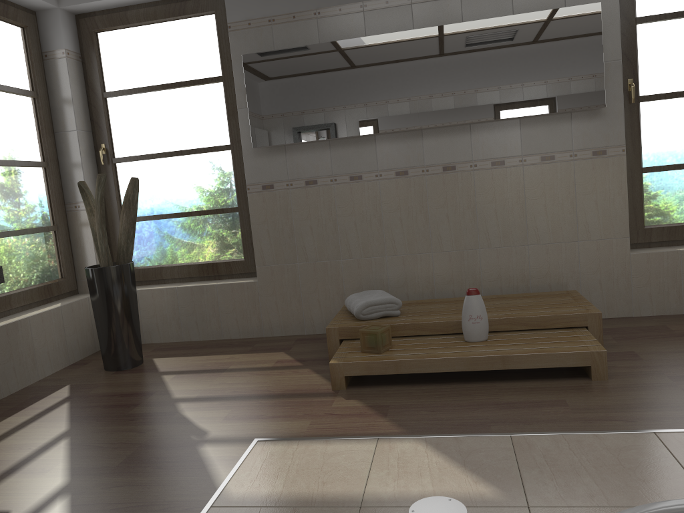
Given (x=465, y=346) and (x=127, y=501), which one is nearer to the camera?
(x=127, y=501)

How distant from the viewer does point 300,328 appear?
4.10 m

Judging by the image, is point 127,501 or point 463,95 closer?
point 127,501

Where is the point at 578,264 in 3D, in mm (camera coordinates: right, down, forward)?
(1492, 53, 3732)

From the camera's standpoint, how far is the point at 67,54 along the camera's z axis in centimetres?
415

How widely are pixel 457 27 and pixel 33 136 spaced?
114 inches

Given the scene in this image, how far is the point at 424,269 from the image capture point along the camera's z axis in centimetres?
390

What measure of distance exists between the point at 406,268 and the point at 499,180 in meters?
0.82

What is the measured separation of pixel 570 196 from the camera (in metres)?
3.69

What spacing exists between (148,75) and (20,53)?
0.82m

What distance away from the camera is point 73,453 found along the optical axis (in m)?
2.45

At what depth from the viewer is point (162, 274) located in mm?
4403

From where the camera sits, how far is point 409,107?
146 inches

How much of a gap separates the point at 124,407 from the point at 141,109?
2.29m

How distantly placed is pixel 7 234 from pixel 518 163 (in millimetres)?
3226

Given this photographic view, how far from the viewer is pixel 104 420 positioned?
2.81 metres

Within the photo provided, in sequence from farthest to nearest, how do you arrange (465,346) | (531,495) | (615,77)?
(615,77)
(465,346)
(531,495)

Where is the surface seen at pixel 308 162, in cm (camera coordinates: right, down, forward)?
(-22, -62, 394)

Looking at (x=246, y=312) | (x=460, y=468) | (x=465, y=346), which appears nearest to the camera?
(x=460, y=468)

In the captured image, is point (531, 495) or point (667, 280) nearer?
point (531, 495)

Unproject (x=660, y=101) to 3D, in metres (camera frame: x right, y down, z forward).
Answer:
(1.99, -0.97, 3.70)

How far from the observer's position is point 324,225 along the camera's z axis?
157 inches

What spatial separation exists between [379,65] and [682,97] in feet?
6.19
